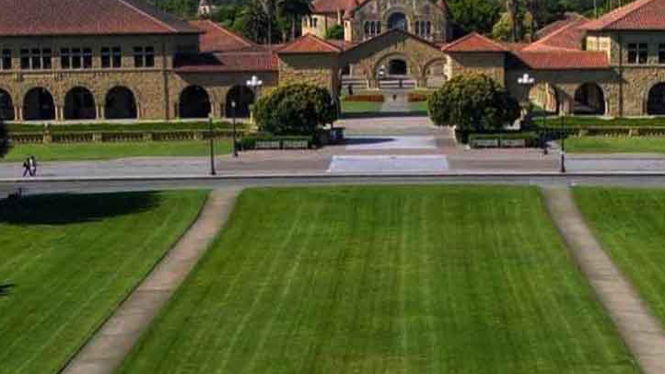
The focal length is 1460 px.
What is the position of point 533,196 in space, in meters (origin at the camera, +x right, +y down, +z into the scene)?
(8.93, 0.43, 64.94)

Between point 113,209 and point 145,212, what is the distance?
1894 mm

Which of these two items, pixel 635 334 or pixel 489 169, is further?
pixel 489 169

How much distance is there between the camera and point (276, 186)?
6856 centimetres

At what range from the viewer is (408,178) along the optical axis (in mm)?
71210

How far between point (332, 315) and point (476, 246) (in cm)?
1205

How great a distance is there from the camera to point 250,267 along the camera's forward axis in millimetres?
51931

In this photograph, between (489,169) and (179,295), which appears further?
(489,169)

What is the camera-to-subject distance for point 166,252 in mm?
54912

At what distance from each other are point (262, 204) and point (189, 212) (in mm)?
3318

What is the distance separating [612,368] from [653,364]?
1.43 meters

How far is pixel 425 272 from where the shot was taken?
166 feet

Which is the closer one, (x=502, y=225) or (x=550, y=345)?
(x=550, y=345)

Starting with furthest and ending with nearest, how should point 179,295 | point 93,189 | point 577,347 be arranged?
1. point 93,189
2. point 179,295
3. point 577,347

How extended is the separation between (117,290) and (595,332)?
16.1 meters

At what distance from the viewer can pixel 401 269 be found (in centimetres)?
5104

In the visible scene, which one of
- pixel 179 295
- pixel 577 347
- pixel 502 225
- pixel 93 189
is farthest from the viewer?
pixel 93 189

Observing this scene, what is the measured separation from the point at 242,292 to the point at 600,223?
1804 cm

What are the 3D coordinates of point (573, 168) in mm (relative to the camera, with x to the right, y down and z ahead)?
(12408, -972, 75403)

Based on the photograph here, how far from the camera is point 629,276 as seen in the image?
49590 millimetres

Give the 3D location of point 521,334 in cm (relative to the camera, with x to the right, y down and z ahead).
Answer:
(541, 422, 4168)

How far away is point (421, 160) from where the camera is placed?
79.1 m

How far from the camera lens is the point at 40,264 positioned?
53125mm
